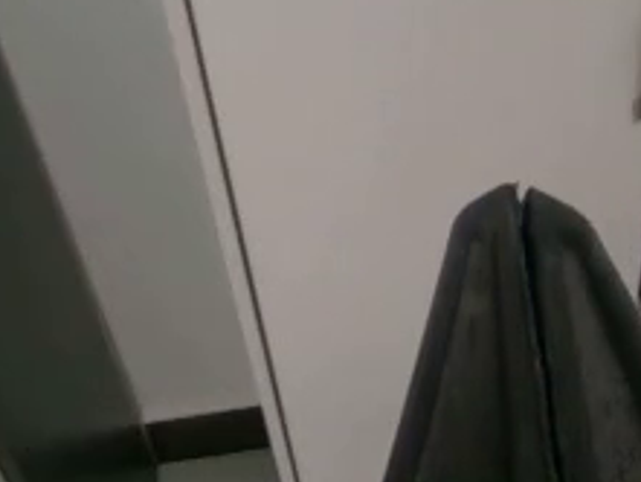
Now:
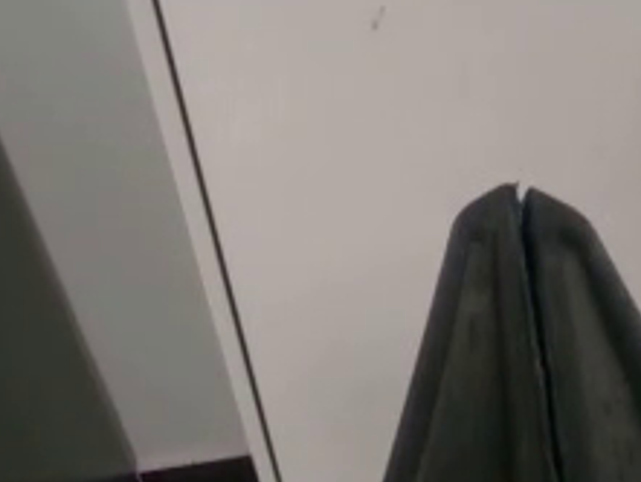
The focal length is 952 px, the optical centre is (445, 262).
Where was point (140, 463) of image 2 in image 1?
[145, 414]
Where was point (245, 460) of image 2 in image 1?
[254, 410]
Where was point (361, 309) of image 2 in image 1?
[354, 228]
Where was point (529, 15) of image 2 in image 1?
out of view
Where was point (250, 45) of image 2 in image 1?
out of view
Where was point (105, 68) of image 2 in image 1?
[116, 24]
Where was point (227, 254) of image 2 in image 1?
[233, 171]
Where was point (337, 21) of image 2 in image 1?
out of view
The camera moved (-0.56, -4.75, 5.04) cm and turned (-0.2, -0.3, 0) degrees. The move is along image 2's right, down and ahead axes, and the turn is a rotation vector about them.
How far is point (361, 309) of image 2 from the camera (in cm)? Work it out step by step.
Same point in image 1: (354, 228)
Lens distortion: small
Without the rotation = (354, 228) rotated by (0.2, 0.3, 0) degrees = (359, 225)
Parallax in y = 225 - 309 = -84 px
Pixels from centre = 225 - 262 = -37 px
Depth = (focal length * move down - pixels from centre * move ahead) / parallax = (952 * (-4.75) - (-37) * 5.04) / (-84) = (-4522 - (-186.48)) / (-84) = -4335.52 / (-84) = 51.6 cm
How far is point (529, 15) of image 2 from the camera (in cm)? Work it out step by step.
Same point in image 1: out of view, so can't triangulate
Depth: about 41.1 cm
